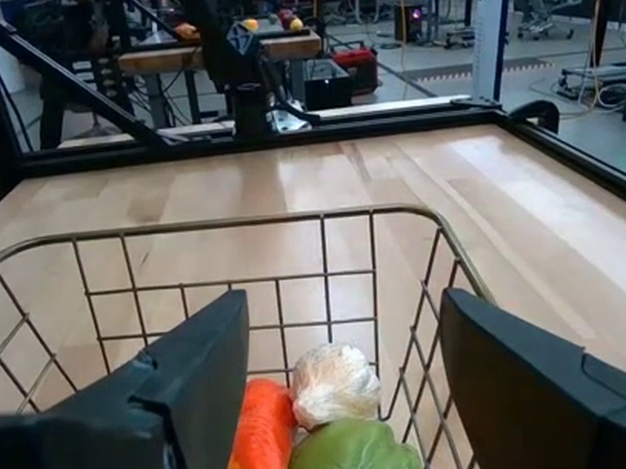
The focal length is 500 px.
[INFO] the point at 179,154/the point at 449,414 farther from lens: the point at 179,154
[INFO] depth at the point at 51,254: 50.5 cm
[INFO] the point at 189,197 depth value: 62.1 cm
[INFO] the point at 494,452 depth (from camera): 8.4 cm
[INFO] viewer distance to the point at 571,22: 449.5 cm
